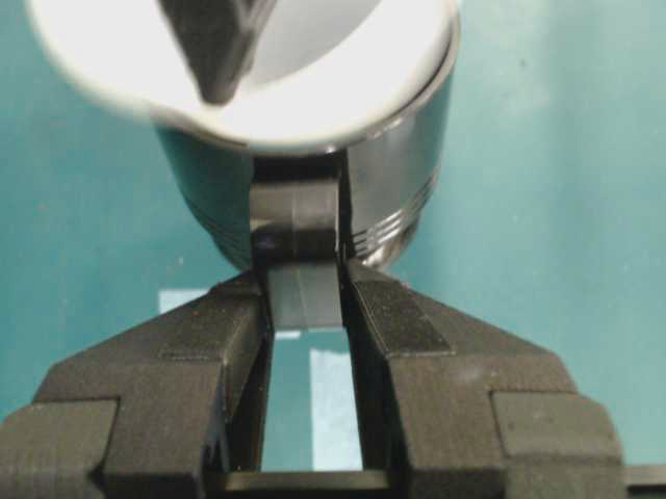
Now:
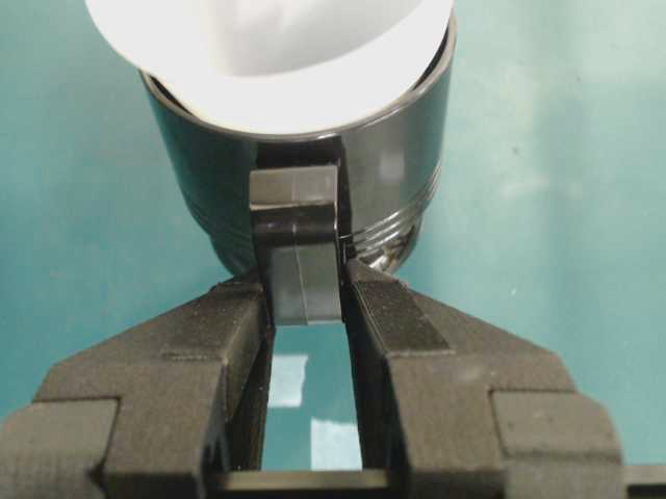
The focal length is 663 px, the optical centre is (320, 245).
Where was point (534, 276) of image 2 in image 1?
[537, 199]
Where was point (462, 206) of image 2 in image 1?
[466, 127]
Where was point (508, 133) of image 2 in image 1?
[515, 45]
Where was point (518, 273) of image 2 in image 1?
[521, 197]
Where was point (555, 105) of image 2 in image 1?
[566, 11]
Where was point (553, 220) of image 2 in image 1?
[558, 140]
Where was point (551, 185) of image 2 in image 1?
[558, 102]
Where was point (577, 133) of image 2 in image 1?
[588, 43]
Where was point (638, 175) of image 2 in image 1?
[650, 88]
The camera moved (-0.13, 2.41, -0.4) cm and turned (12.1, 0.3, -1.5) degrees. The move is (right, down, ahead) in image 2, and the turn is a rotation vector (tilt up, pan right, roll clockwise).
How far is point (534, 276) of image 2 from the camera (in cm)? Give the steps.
Same point in image 1: (537, 199)
Lens distortion: small
Without the rotation = (537, 199) rotated by (-12.1, -0.3, 1.5) degrees = (534, 345)
Disparity in y = 345 − 276 = 69 px
Pixels from centre = 345 − 245 = 100 px
Depth = (focal length × move down − pixels from centre × move ahead) ÷ disparity = (663 × 2.41 − 100 × (-0.4)) ÷ 69 = (1597.83 − (-40)) ÷ 69 = 1637.83 ÷ 69 = 23.7 cm
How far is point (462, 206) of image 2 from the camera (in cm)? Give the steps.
Same point in image 1: (466, 127)
Lens distortion: small
Without the rotation = (466, 127) rotated by (-12.1, -0.3, 1.5) degrees = (461, 272)
Disparity in y = 272 − 206 = 66 px
Pixels from centre = 272 − 245 = 27 px
Depth = (focal length × move down − pixels from centre × move ahead) ÷ disparity = (663 × 2.41 − 27 × (-0.4)) ÷ 66 = (1597.83 − (-10.8)) ÷ 66 = 1608.63 ÷ 66 = 24.4 cm
